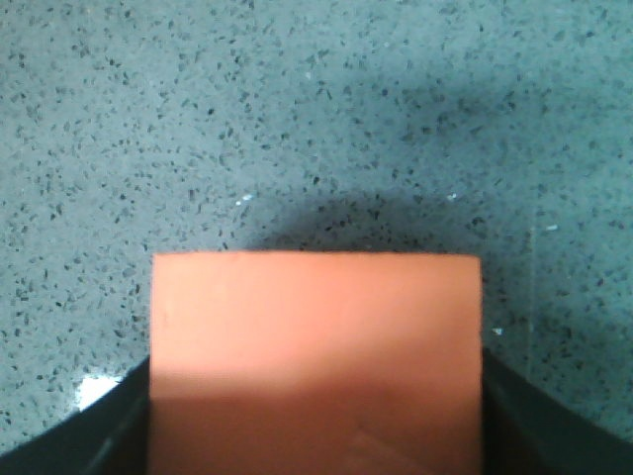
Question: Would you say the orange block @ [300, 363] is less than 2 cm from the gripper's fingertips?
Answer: No

